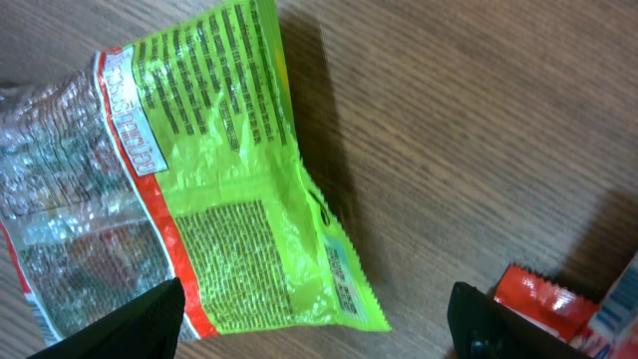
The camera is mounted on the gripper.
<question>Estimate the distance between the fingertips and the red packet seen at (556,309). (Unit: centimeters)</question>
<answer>10.9 cm</answer>
